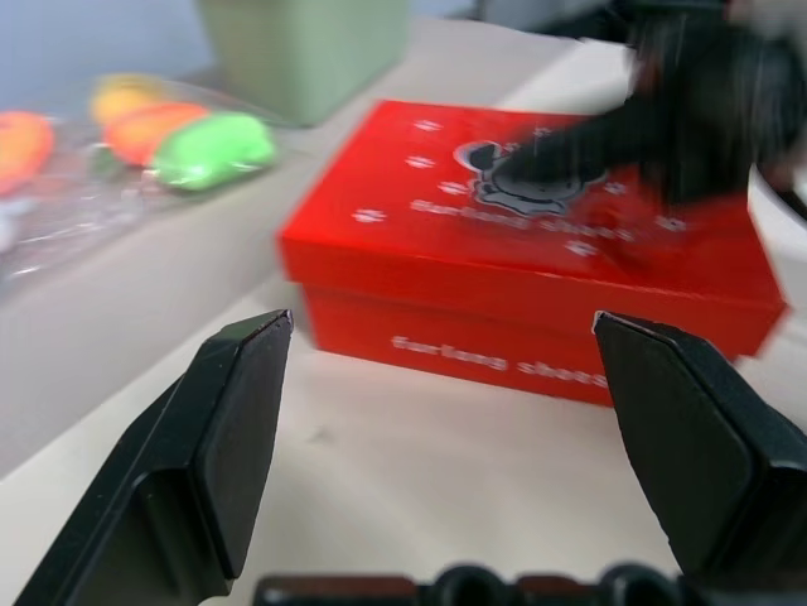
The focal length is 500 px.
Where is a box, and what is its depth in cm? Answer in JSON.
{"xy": [430, 268], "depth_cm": 19.2}
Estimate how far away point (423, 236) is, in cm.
19.8
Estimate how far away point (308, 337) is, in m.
0.266
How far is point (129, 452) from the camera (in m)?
0.061
